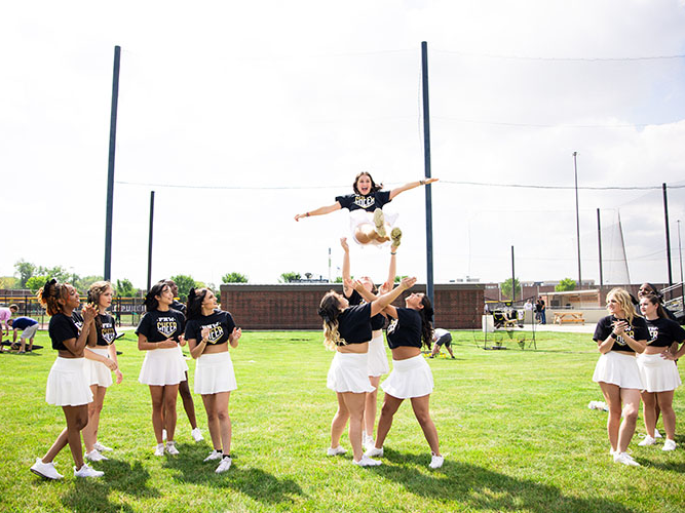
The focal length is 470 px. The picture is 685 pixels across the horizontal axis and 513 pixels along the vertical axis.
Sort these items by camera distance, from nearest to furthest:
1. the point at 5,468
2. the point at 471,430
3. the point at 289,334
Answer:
the point at 5,468
the point at 471,430
the point at 289,334

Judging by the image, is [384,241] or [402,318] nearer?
[384,241]

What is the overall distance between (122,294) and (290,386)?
6955cm

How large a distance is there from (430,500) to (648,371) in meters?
3.61

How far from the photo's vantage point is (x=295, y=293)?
112ft

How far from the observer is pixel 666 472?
5093 millimetres

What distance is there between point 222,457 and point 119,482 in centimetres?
109

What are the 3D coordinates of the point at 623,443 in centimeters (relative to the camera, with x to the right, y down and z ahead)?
(320, 214, 541)

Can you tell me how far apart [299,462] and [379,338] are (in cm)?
191

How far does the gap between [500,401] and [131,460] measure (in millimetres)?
6347

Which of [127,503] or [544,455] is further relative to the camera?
[544,455]

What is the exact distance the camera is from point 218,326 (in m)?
5.45

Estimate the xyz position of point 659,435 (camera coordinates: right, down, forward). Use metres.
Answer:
(4.39, 2.49, 6.59)

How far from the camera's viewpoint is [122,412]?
7782 mm

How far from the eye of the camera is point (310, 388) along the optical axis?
10134 millimetres

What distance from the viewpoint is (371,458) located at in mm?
5503

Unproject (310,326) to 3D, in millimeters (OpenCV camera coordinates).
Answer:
(-2338, 5154, 34205)

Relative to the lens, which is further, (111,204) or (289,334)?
(289,334)

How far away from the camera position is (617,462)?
538 cm

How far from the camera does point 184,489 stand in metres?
4.59

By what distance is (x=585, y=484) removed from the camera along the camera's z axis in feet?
15.5

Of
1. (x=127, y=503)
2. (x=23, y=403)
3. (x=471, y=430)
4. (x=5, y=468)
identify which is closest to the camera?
(x=127, y=503)

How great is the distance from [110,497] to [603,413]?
7.21m
